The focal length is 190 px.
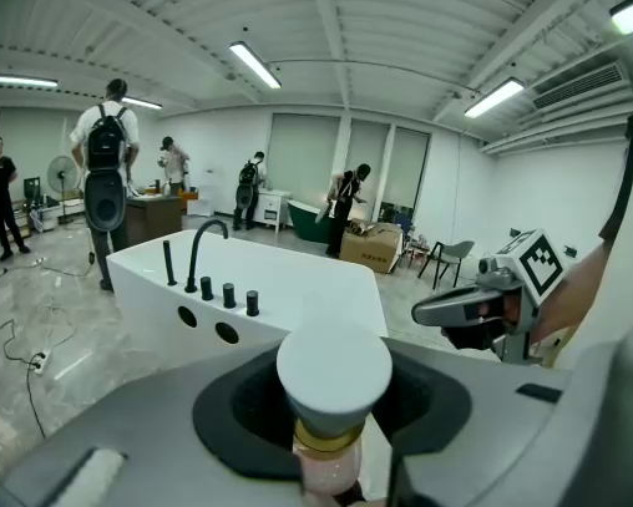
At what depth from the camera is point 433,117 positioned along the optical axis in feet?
8.806

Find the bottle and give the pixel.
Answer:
(333, 368)

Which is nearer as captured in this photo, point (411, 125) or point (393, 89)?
point (393, 89)

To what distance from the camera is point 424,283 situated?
244.5cm

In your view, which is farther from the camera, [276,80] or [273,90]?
[273,90]

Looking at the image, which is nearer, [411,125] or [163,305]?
[163,305]

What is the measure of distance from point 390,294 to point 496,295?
2.062 metres

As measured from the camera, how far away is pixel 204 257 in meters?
1.011

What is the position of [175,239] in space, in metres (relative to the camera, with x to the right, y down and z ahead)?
(-1.011, -0.091, 1.171)

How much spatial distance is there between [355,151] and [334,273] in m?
3.435

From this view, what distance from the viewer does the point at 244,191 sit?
341.0 centimetres

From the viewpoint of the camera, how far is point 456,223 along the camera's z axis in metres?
3.276

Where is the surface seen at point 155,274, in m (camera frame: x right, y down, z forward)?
(-0.752, 0.104, 0.728)

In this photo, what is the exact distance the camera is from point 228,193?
13.774 feet

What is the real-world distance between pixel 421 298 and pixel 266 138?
423.2 centimetres

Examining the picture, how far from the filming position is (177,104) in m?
3.135

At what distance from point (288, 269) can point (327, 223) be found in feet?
7.386

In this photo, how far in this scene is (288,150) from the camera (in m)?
3.795
